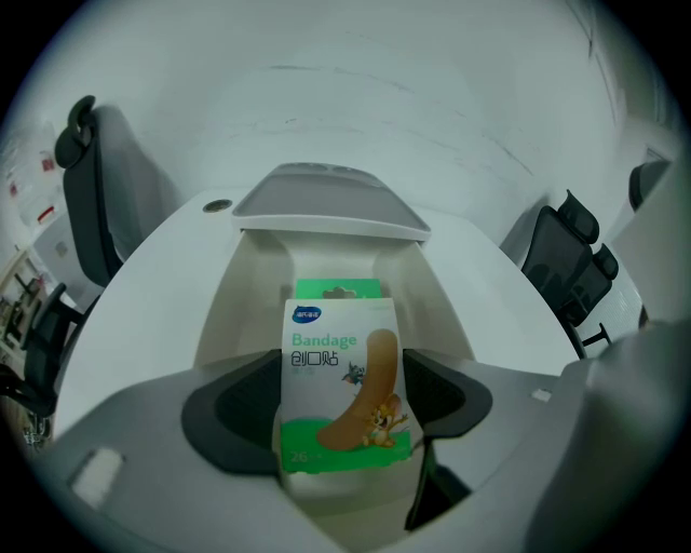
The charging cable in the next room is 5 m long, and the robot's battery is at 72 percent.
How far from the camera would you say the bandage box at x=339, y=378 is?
7.8 centimeters or so.
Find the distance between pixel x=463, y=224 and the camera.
47.5 centimeters.
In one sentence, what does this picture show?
A gripper is holding a box of bandages above a white table in a room with black office chairs.
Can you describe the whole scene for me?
A gripper with dark pads holds a white and green bandage box with a cartoon cat and mouse on it. Behind it are a pale open container and a white table against a light wall. Black office chairs stand on both sides.
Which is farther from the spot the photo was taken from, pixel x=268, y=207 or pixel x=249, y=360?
Pixel x=268, y=207 is further.
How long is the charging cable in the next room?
5 m
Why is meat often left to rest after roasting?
Resting helps the meat hold on to its juices when it is sliced.
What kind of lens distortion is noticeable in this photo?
Fisheye, with dark curved corners
